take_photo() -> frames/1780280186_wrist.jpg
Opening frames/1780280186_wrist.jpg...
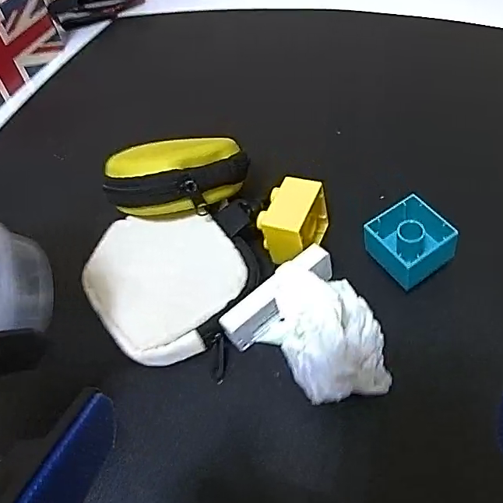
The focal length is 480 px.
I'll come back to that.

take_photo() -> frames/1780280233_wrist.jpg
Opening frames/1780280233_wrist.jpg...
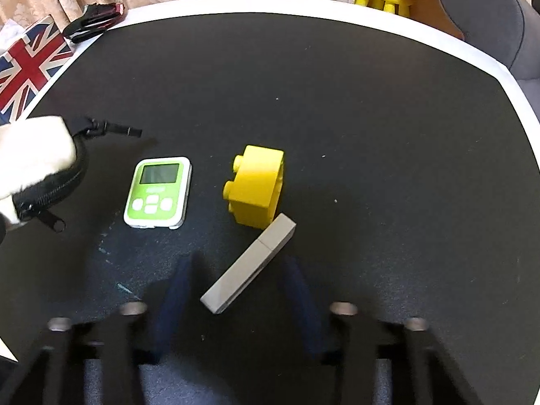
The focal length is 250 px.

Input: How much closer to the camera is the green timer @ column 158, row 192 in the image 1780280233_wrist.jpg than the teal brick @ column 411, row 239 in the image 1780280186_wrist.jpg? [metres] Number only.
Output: 0.072
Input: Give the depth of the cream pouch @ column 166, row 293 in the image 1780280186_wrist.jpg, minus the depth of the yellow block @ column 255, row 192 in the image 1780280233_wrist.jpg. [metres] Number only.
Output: 0.103
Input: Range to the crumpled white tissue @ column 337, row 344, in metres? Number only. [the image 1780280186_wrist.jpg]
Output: 0.177
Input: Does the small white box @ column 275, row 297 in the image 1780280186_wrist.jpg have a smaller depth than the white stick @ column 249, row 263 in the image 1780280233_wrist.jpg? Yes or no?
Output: no
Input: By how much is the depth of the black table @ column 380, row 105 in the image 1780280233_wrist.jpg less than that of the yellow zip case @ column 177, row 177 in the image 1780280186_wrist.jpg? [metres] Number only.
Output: 0.048
